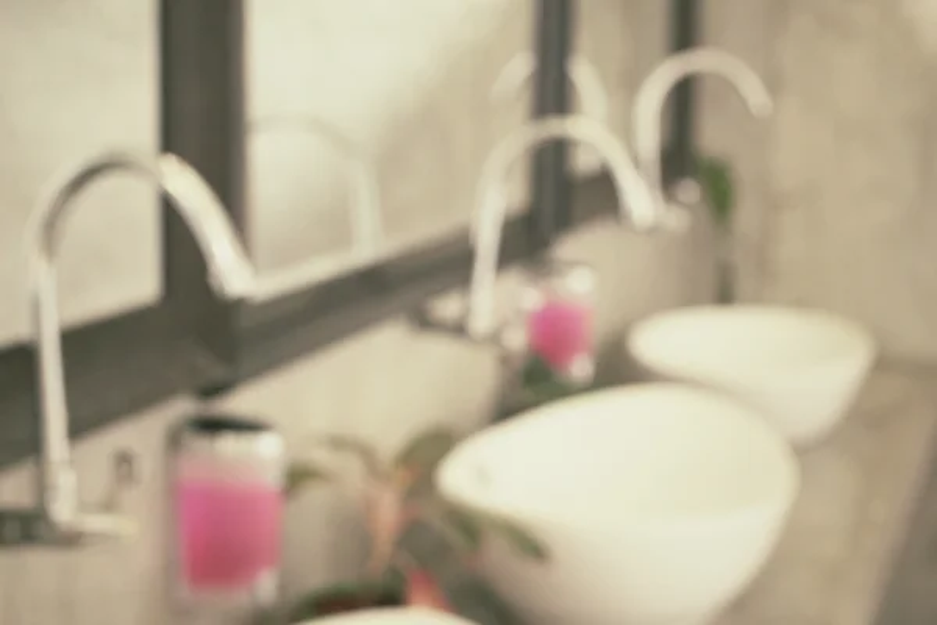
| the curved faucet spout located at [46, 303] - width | 0.18 m |
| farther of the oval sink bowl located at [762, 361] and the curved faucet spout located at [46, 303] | The oval sink bowl |
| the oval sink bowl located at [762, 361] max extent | 0.34 m |
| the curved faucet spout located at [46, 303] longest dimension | 0.31 m |
